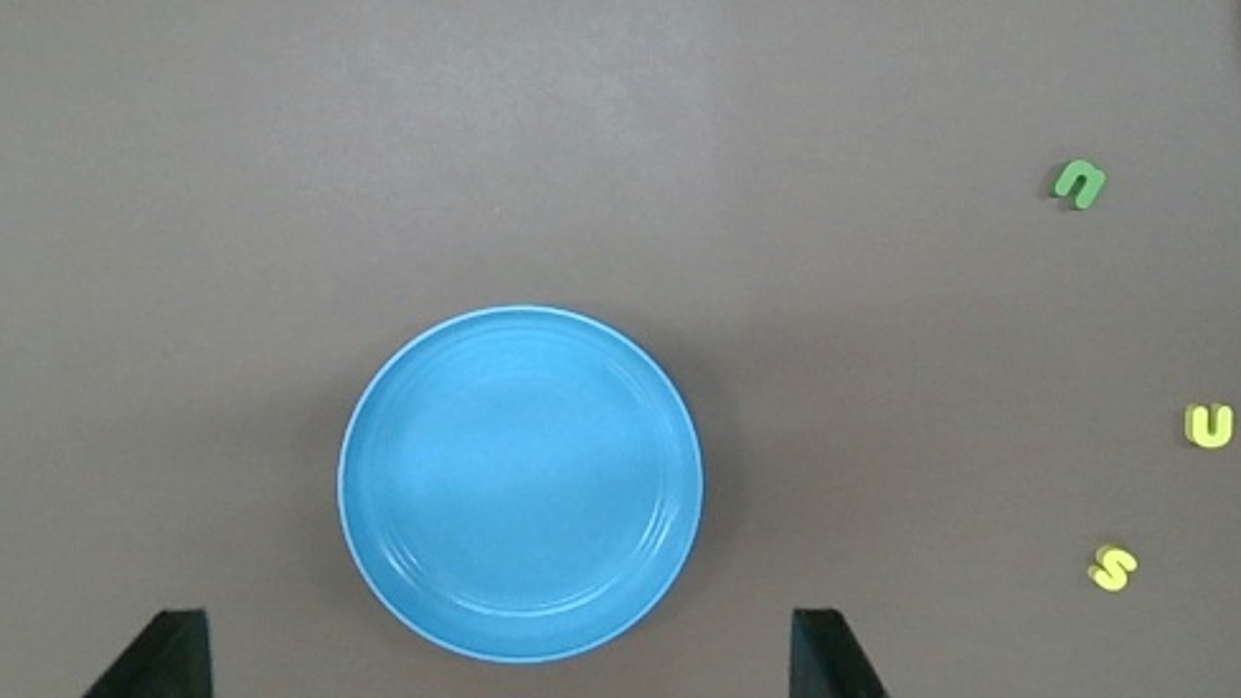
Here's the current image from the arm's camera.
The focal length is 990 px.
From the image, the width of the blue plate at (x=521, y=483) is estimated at 8 inches.
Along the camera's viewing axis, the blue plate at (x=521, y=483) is 22 inches out.
